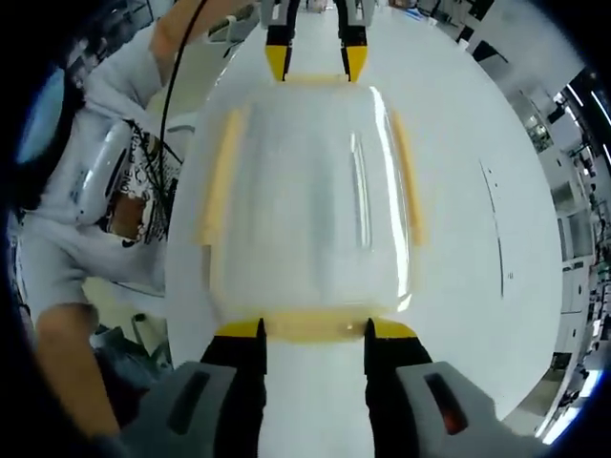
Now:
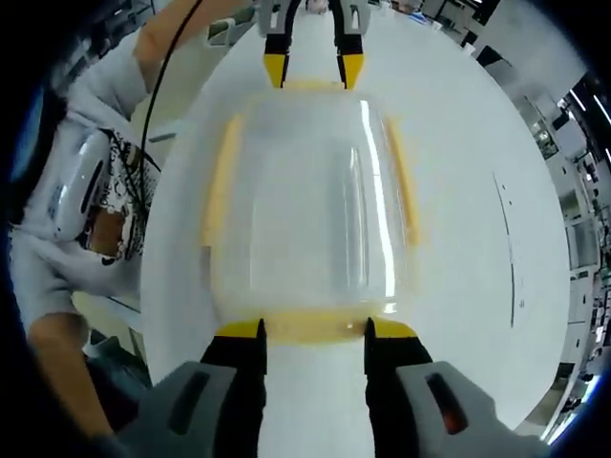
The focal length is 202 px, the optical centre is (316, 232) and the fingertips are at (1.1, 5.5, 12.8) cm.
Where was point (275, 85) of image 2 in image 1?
[277, 78]
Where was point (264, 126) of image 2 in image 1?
[267, 120]
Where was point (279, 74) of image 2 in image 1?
[281, 67]
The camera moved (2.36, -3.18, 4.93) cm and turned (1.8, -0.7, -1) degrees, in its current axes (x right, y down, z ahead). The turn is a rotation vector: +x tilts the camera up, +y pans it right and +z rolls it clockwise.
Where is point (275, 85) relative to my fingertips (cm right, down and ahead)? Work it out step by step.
Same point in image 1: (277, 78)
Lens distortion: too large to triangulate
Estimated depth: about 16.0 cm
Right of the camera: about -4.1 cm
Down from the camera: about -14.7 cm
Offset = (right, down, depth) - fingertips = (-4.1, -14.7, 16.0) - (1.1, 5.5, 12.8) = (-5.2, -20.2, 3.2) cm
Between the fingers? no
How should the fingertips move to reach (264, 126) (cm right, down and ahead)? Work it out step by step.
Same point in image 1: (267, 120)
Lens distortion: too large to triangulate
Estimated depth: about 23.8 cm
Right of the camera: about -6.9 cm
Down from the camera: about -14.2 cm
Offset = (right, down, depth) - fingertips = (-6.9, -14.2, 23.8) - (1.1, 5.5, 12.8) = (-8.0, -19.7, 11.0) cm
Between the fingers? no
